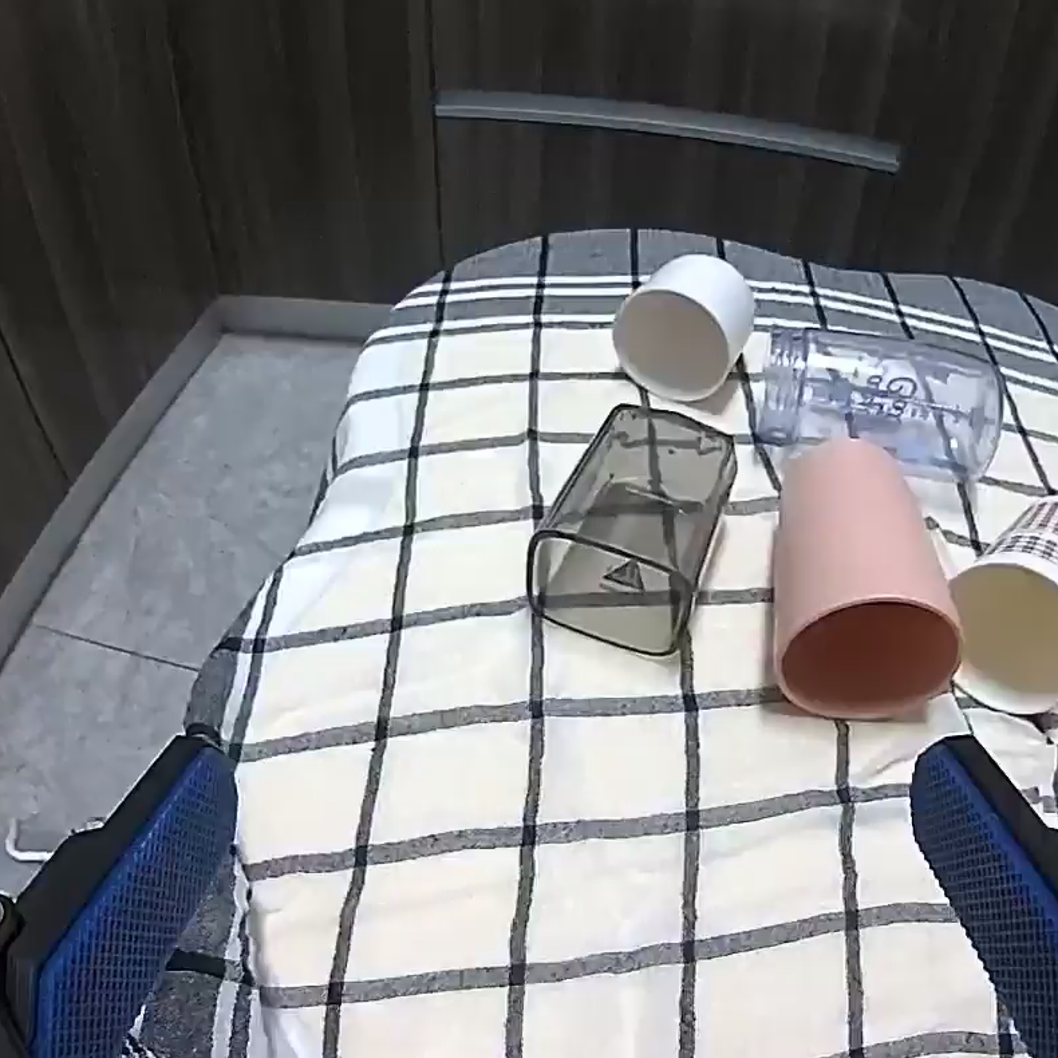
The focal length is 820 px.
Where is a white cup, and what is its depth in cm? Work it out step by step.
Location: (683, 324)
Edges: (643, 388), (727, 263)
Size in the image = sqrt((727 - 643)**2 + (388 - 263)**2) = 151 px
True size ~ 8.4 cm
Distance from the camera = focal length * true size / size in the image = 820 * 8.4 / 151 = 45.6 cm
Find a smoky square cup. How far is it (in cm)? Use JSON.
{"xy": [630, 524], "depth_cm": 31.2}
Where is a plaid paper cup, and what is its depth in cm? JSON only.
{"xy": [1031, 607], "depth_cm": 29.2}
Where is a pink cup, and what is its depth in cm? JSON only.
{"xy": [857, 585], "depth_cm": 27.9}
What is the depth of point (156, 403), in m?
1.098
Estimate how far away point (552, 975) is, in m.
0.242
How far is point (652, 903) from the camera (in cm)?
26.1
